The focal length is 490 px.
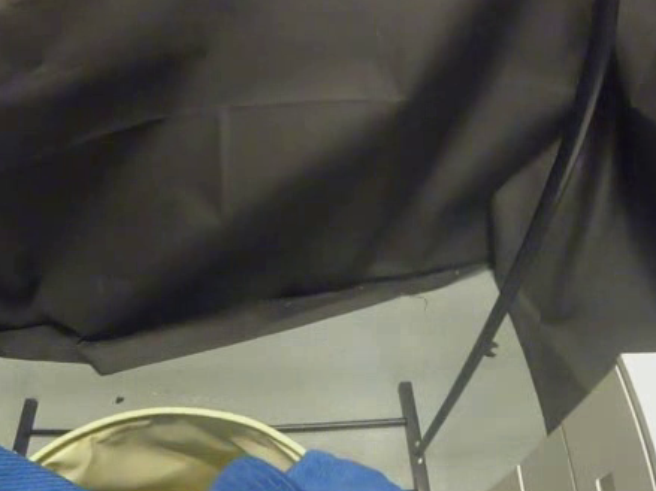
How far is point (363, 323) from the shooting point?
1110 millimetres

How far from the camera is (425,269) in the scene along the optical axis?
3.782ft

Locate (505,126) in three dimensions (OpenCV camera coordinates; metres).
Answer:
(0.374, -0.305, 0.945)

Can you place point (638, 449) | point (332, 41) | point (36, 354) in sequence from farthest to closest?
point (36, 354), point (332, 41), point (638, 449)

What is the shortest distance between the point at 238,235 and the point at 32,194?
16.00 inches

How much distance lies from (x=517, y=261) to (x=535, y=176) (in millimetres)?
679

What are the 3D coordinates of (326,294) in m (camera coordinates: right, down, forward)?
(-0.003, 0.128, 1.100)

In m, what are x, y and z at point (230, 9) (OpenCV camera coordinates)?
(-0.131, -0.446, 0.678)

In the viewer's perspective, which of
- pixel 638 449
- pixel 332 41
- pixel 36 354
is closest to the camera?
pixel 638 449

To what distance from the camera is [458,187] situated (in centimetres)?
101.5

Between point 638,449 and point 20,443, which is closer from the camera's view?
point 638,449

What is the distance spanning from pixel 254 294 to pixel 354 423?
38.0 centimetres

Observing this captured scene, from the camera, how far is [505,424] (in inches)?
36.88

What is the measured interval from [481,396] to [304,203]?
609mm

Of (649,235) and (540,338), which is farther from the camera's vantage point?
(540,338)

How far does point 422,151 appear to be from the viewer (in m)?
0.94

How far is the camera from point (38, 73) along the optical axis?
63.3 centimetres

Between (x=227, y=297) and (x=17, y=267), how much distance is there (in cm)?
46.1

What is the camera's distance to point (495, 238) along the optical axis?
3.742ft

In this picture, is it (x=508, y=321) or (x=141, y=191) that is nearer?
(x=141, y=191)

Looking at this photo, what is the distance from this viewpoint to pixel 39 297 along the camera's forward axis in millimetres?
894

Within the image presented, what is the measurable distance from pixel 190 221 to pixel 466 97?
1.975 feet

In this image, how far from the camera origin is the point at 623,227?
928mm
